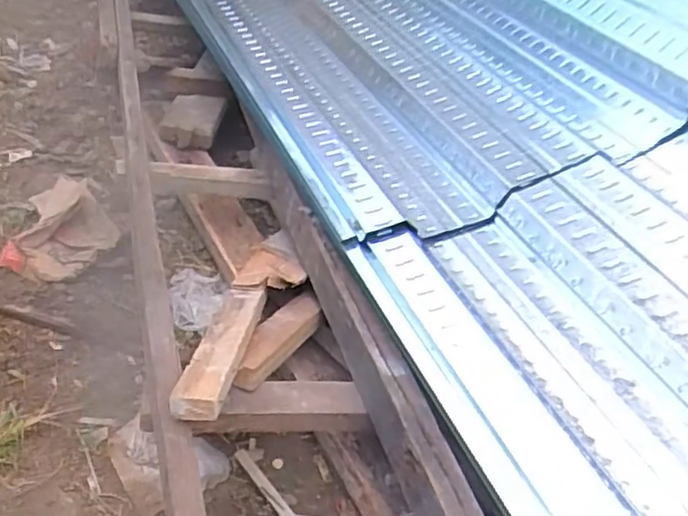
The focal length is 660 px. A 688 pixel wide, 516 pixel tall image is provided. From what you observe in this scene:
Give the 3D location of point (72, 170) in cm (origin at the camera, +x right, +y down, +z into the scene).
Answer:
(-66.7, -21.8, 157.9)

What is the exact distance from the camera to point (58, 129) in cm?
166.4

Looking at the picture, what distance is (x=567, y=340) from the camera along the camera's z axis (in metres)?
0.982

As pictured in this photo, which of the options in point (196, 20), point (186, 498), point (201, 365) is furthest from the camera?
point (196, 20)

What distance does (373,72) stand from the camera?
4.817ft

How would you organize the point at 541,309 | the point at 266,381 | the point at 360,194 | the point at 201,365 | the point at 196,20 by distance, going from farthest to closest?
the point at 196,20
the point at 360,194
the point at 541,309
the point at 266,381
the point at 201,365

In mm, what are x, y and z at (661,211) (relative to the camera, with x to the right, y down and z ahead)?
(445, -57, 1076)

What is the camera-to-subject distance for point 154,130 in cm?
157.6

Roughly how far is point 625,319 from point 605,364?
0.064 metres

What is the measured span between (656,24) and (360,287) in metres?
0.705

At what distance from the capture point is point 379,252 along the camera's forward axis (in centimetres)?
106.3

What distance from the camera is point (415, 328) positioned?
37.21 inches

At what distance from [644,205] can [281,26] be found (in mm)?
1138

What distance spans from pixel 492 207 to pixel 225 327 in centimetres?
49.3

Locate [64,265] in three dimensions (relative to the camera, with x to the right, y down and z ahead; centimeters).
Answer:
(-56.1, 1.1, 126.7)

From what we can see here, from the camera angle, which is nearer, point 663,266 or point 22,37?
point 663,266

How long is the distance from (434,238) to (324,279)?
188mm

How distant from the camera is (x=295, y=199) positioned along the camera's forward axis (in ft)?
4.160

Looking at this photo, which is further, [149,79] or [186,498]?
[149,79]

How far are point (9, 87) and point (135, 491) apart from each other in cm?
133.6

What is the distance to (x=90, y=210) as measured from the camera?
1.381 metres

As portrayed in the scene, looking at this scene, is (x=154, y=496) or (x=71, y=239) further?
(x=71, y=239)

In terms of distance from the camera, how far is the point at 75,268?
4.148 ft
